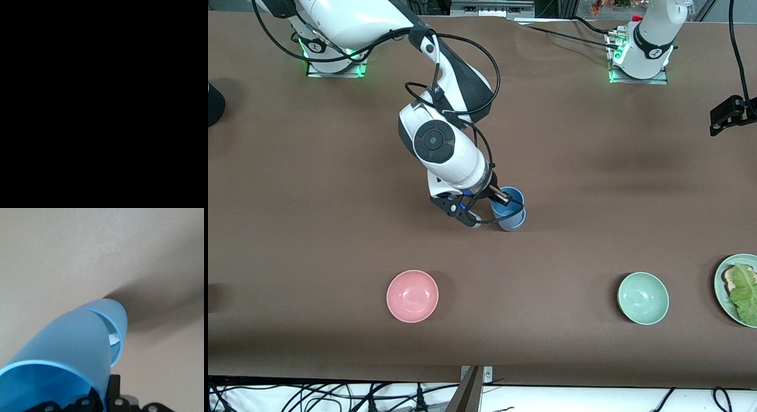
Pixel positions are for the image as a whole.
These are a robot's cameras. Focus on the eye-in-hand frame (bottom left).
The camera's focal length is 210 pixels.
the greyer cup at [116, 323] → the spot at [27, 290] length - 0.19 metres
the greyer cup at [116, 323] distance to camera - 0.23 metres
d(the spot at [89, 211], the spot at [40, 323]) - 0.20 metres
camera range to the spot at [157, 230] - 0.26 metres
